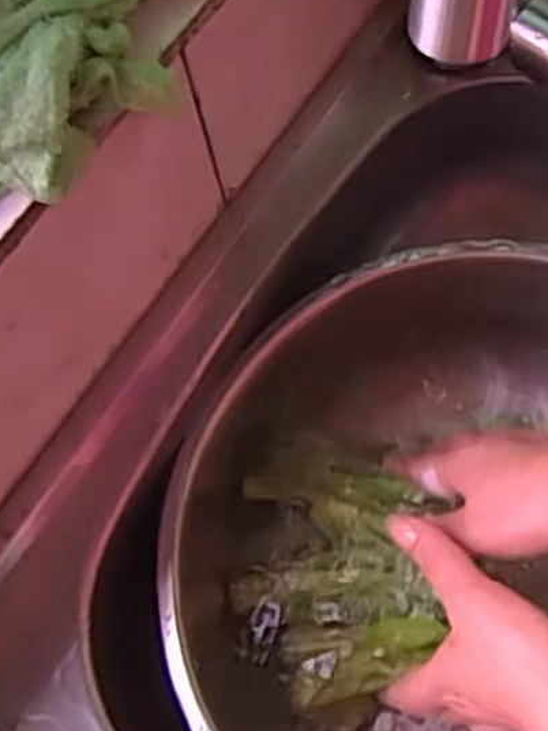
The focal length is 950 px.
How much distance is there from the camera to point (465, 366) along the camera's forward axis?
22.64 inches

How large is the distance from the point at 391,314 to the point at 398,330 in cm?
1.1

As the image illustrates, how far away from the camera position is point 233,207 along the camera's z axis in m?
0.518

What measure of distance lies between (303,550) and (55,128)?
0.274 m

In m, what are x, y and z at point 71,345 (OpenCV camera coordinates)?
(-0.095, -0.010, 0.458)

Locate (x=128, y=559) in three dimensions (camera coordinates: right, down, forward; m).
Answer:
(-0.076, 0.101, 0.523)

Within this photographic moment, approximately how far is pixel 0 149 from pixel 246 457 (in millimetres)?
263

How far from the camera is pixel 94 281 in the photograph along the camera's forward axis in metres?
0.440

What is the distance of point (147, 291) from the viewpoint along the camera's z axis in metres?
0.485

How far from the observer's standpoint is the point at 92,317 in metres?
0.460

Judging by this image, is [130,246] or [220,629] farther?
[220,629]

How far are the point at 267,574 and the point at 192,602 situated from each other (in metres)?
0.046

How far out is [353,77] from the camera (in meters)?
0.577

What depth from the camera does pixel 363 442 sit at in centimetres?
57.0

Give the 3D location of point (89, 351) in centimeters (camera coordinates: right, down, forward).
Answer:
(-8.9, -0.8, 47.4)

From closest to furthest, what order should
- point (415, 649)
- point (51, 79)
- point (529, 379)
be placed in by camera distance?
point (51, 79)
point (415, 649)
point (529, 379)

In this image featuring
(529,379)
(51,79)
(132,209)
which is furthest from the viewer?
(529,379)

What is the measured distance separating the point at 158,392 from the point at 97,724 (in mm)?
163

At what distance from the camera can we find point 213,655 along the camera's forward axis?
52.5 centimetres

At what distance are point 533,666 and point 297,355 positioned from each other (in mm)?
231

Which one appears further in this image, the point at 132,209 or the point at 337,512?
the point at 337,512

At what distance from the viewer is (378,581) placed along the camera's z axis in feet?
1.672

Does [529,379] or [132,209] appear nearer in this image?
[132,209]
